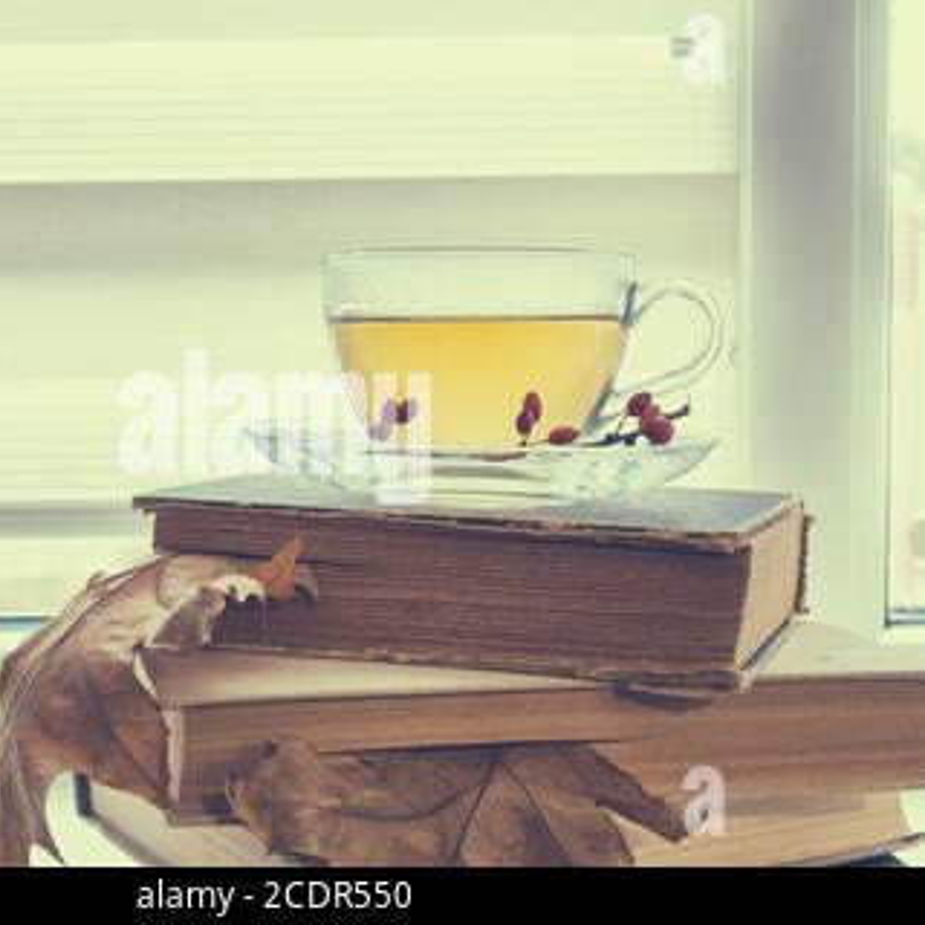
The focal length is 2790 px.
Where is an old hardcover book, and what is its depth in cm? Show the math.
Location: (729, 848)
Opposite edges: (105, 831), (909, 831)
Size in pixels = 909 - 105 = 804 px
Actual size ≈ 22.9 cm
Distance = focal length · actual size / size in pixels = 2790 · 22.9 / 804 = 79.5 cm
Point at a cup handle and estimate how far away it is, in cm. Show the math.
Location: (695, 362)
Opposite edges: (608, 420), (700, 287)
Size in pixels = √((700 - 608)² + (420 - 287)²) = 162 px
Actual size ≈ 5.1 cm
Distance = focal length · actual size / size in pixels = 2790 · 5.1 / 162 = 87.8 cm
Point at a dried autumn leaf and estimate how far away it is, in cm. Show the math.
Location: (449, 805)
Opposite edges: (229, 799), (680, 822)
Size in pixels = √((680 - 229)² + (822 - 799)²) = 452 px
Actual size ≈ 12.3 cm
Distance = focal length · actual size / size in pixels = 2790 · 12.3 / 452 = 75.9 cm
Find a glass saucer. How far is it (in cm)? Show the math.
Location: (475, 469)
Opposite edges: (250, 440), (689, 469)
Size in pixels = √((689 - 250)² + (469 - 440)²) = 440 px
Actual size ≈ 13.1 cm
Distance = focal length · actual size / size in pixels = 2790 · 13.1 / 440 = 83.1 cm
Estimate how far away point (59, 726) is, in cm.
78.0
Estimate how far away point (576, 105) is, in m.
0.972
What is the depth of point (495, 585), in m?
0.785
